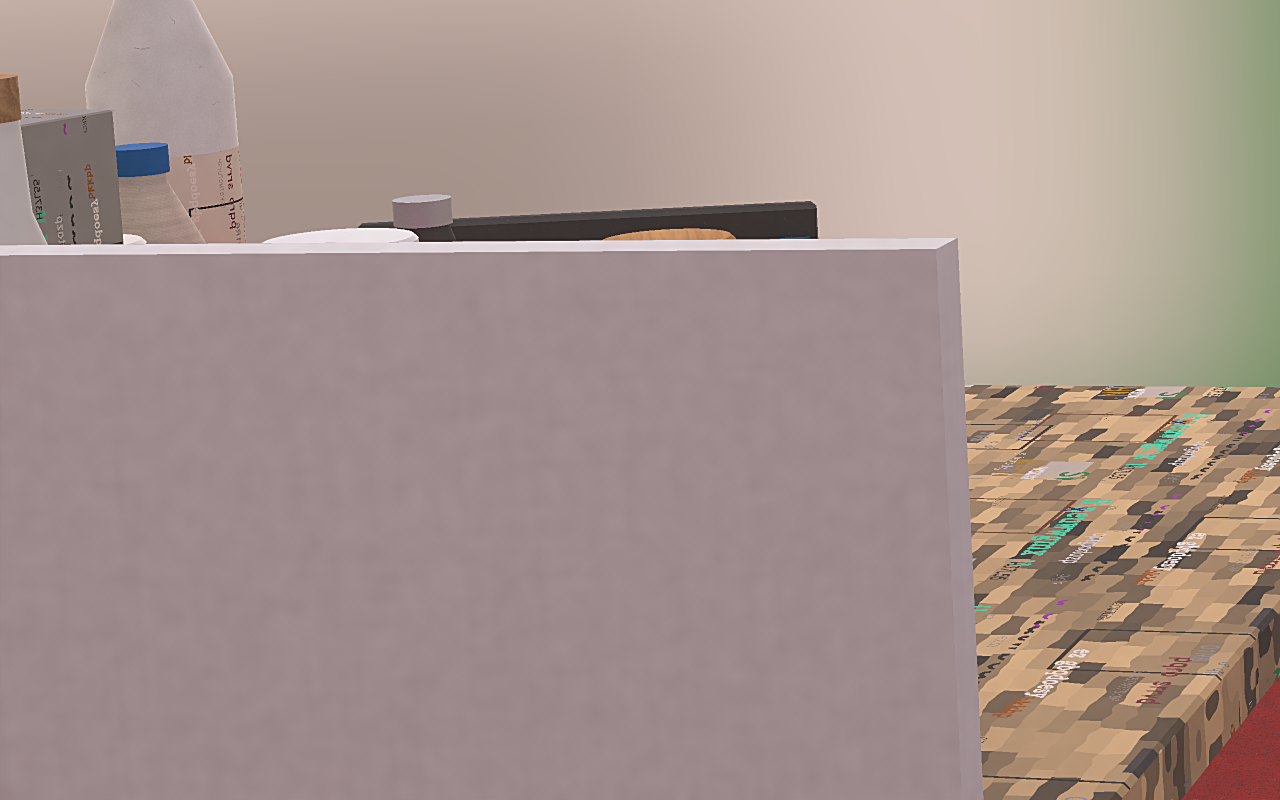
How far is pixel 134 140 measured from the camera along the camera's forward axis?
187.9cm

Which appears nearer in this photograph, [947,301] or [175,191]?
[947,301]

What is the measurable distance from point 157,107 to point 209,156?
3.7 centimetres

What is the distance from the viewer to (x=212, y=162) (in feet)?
6.20

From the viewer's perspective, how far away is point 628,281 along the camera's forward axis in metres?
1.00

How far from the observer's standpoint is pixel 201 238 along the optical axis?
1.80 metres

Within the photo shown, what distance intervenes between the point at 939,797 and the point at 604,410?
0.14m

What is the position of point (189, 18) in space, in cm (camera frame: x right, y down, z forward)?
(-23.0, -19.5, 189.1)

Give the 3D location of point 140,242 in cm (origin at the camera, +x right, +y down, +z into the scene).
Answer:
(-22.4, -7.1, 166.1)

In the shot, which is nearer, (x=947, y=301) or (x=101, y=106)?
(x=947, y=301)

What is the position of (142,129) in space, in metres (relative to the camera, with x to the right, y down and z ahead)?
(-0.252, -0.137, 1.877)

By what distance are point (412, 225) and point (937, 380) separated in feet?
2.99

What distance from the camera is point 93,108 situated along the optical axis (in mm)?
1892

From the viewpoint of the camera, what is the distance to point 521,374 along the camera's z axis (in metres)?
1.02

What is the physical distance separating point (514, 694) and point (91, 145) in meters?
0.61

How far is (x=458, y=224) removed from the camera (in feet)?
11.04

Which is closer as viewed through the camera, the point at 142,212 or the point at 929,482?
the point at 929,482

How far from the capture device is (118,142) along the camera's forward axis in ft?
6.18

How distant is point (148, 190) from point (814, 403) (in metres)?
0.85

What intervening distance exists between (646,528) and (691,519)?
0.54 inches

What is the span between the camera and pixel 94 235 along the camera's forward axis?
5.215ft
